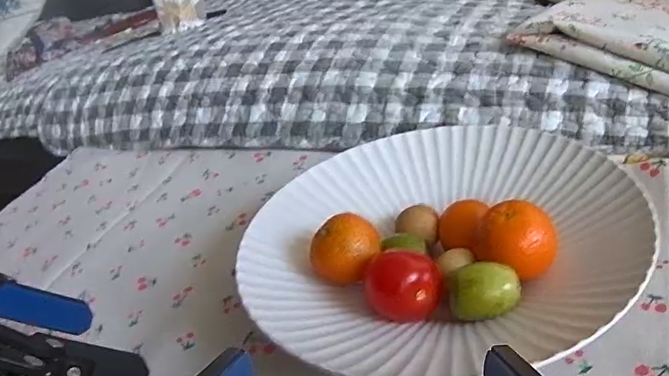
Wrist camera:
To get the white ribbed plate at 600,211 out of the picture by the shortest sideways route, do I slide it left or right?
Right.
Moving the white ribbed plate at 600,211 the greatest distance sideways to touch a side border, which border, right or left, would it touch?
Left.
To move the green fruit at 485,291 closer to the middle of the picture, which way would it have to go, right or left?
Left.
